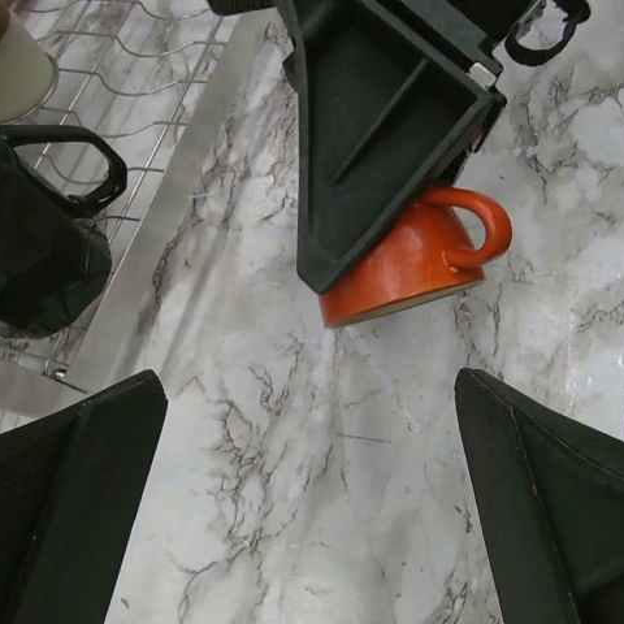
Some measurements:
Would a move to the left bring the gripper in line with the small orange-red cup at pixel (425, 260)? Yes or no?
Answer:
No
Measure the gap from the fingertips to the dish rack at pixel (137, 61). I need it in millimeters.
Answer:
412 mm
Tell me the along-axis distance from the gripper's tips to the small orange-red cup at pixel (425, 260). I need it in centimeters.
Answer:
4.3 cm
